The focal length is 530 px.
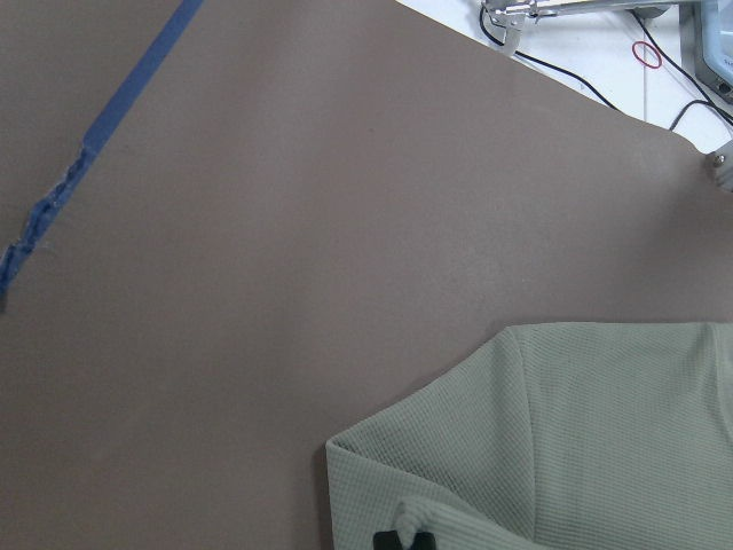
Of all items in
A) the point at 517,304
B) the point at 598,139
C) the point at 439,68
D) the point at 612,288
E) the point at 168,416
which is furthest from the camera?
the point at 598,139

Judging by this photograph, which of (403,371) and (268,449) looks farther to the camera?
(403,371)

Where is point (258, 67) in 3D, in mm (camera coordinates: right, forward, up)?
(-61, 298, 118)

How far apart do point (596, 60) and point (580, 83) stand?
0.179 feet

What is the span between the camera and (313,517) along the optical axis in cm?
21.2

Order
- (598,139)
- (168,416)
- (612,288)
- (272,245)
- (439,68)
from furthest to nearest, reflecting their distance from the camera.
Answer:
1. (598,139)
2. (439,68)
3. (612,288)
4. (272,245)
5. (168,416)

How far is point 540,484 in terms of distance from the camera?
0.808ft

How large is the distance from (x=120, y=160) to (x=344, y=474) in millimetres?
174

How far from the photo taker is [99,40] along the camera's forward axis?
0.27 metres

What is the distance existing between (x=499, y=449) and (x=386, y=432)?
0.06m

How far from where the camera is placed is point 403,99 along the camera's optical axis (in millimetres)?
324

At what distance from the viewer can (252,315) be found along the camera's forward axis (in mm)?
238

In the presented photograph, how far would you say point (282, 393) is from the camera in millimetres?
228

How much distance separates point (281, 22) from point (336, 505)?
0.27 m

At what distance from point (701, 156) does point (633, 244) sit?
4.88 inches

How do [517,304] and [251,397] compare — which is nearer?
[251,397]

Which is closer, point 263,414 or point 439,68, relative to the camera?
point 263,414

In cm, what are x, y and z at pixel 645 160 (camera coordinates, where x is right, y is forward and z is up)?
(19.6, 37.5, 8.3)

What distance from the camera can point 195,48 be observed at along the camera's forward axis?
0.29 meters

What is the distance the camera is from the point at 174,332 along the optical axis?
22.4 centimetres

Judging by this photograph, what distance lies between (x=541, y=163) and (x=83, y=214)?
0.860ft

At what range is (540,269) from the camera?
303 mm

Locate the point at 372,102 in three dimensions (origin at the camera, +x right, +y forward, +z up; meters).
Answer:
(0.003, 0.314, 0.104)
